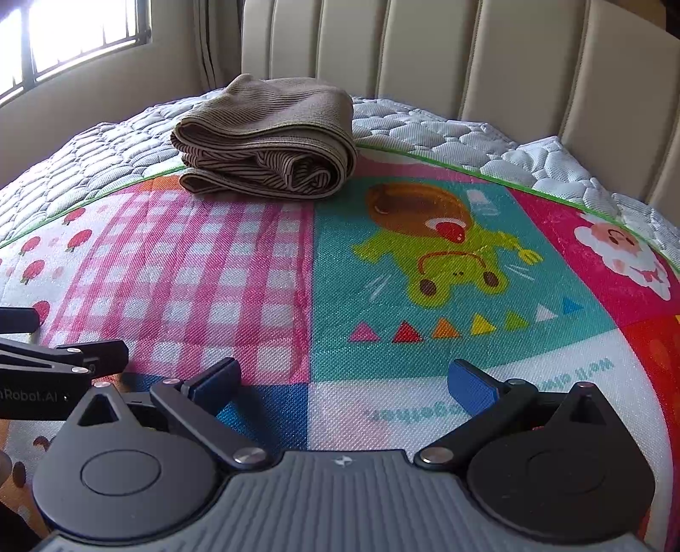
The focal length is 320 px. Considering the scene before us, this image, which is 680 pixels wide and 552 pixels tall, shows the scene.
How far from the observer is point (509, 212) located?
25.0 centimetres

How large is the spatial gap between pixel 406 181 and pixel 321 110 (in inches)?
3.97

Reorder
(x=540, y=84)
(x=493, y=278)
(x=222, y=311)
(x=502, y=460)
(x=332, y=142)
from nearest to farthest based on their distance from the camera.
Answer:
(x=502, y=460) < (x=222, y=311) < (x=493, y=278) < (x=332, y=142) < (x=540, y=84)

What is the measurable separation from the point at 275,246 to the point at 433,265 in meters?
0.108

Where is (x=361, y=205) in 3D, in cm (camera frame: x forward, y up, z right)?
(24.8, 6.6, 1.4)

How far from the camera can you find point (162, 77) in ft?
3.700

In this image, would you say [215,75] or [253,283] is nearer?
[253,283]

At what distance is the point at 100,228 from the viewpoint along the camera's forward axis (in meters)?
0.221

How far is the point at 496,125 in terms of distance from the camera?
1.453 ft

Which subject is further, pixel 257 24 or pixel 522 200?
pixel 257 24

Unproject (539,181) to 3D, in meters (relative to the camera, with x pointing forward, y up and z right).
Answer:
(0.325, 0.132, 0.243)

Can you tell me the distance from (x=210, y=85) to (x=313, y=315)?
1698 mm

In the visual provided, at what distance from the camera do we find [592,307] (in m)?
0.162

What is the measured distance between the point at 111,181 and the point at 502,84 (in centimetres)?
59.4

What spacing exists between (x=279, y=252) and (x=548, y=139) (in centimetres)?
44.2

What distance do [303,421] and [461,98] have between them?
0.559 m

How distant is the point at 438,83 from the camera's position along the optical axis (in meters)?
0.470

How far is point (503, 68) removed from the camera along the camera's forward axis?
0.377 metres

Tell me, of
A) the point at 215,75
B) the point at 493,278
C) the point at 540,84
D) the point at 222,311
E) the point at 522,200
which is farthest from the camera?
the point at 215,75

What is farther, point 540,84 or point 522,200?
point 540,84

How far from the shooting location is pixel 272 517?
0.041 m

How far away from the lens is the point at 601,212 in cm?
25.7

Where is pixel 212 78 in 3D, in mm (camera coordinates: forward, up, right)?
(1285, 1092, -684)
